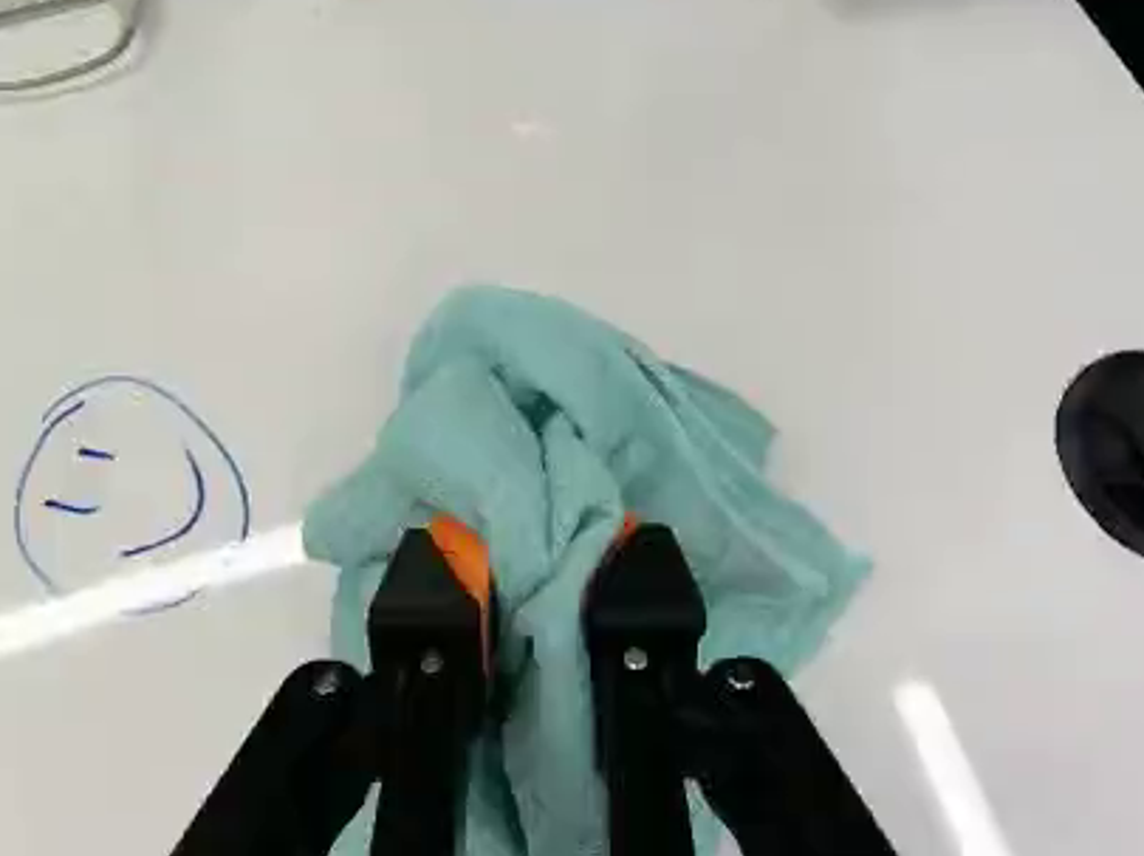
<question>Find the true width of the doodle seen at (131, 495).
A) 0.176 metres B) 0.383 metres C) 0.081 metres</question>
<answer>C</answer>
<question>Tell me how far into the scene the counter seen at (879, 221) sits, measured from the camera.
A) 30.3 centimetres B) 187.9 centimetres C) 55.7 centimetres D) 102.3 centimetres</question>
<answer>A</answer>
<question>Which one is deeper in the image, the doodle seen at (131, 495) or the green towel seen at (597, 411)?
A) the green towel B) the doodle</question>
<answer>B</answer>
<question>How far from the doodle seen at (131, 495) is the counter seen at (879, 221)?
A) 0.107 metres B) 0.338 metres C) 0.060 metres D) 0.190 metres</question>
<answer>B</answer>
